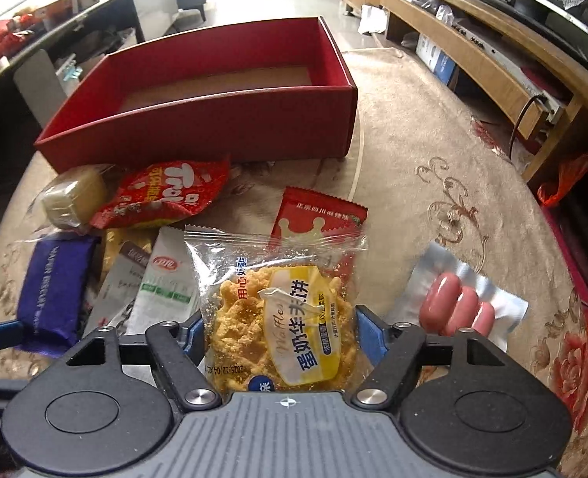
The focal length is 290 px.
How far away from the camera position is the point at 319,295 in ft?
0.377

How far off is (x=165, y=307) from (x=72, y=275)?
0.279 ft

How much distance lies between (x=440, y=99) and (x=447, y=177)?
0.428ft

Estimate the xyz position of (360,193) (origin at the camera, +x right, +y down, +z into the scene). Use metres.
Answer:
(0.050, -0.035, 0.214)

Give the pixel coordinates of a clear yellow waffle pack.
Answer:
(285,312)

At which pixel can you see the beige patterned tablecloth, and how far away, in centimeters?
[464, 199], 20.9 centimeters

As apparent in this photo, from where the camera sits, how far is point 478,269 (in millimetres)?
180

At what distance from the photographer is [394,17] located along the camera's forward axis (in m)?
0.668

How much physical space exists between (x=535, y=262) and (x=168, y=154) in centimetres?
31.5

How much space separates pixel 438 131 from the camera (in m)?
0.251

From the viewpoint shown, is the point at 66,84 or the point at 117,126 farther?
the point at 66,84

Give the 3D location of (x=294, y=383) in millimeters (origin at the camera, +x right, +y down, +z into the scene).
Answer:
(0, 56, 103)

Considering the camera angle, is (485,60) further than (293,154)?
Yes

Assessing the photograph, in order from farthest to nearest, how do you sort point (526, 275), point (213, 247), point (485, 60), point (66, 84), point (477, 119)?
point (66, 84) > point (485, 60) > point (477, 119) > point (526, 275) > point (213, 247)

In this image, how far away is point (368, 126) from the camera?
253mm

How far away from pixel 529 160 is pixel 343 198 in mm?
538

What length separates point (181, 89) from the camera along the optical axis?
0.299 meters

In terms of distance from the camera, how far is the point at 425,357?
0.081 meters

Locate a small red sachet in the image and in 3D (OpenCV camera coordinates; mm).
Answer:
(320, 218), at (18, -14, 194)

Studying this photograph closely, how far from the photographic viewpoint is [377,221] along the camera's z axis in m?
0.202
